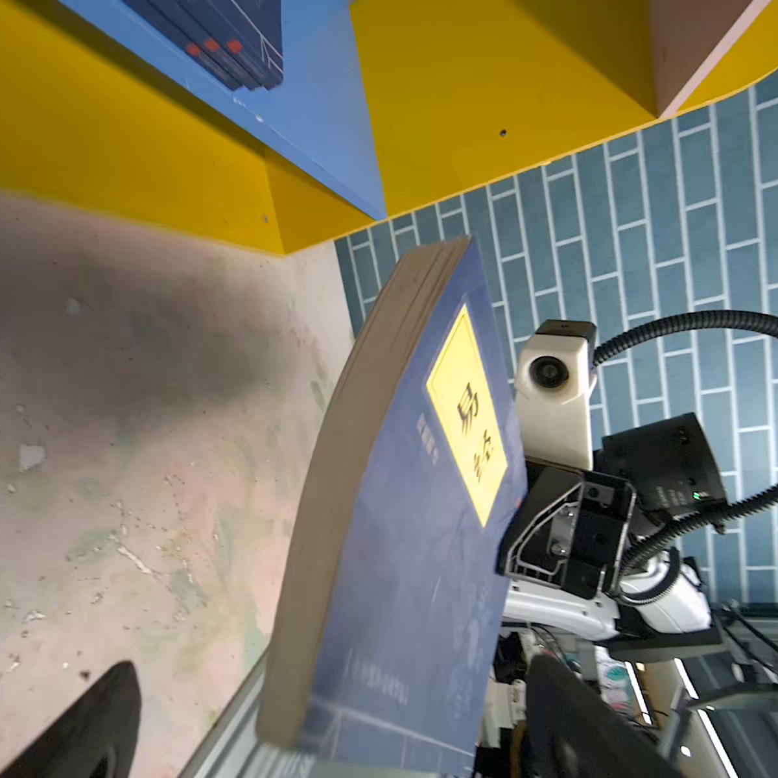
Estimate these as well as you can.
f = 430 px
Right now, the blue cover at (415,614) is 3.6 cm from the gripper tips.
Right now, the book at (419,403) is 6.1 cm from the gripper tips.
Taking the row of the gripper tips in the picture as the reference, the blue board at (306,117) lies above it.
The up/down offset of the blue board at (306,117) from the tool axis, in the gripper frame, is 13.0 cm up.
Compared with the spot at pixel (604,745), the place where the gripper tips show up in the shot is higher.
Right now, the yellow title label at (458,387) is 7.9 cm from the gripper tips.
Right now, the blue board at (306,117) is 32.4 cm from the gripper tips.
